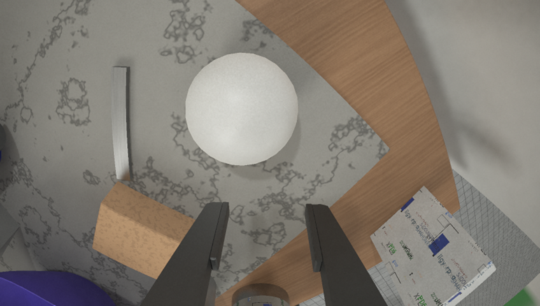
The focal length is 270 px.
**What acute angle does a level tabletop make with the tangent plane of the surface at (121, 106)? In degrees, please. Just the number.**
0

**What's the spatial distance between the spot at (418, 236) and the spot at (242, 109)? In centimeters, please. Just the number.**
16.2

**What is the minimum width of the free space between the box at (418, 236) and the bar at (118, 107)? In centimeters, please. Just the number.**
19.9

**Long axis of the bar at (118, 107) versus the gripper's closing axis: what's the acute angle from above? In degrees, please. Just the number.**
82

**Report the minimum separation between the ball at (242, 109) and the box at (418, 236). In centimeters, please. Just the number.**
12.9

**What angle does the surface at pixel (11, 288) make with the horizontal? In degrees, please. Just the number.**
49

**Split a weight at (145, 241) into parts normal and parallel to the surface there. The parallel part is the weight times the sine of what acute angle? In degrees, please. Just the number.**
0

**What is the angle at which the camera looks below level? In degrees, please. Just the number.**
65

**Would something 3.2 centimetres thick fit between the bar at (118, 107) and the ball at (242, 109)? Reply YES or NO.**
YES

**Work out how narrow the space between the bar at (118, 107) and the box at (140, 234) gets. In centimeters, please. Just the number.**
0.5

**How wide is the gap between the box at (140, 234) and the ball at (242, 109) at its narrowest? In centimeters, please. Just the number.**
7.1

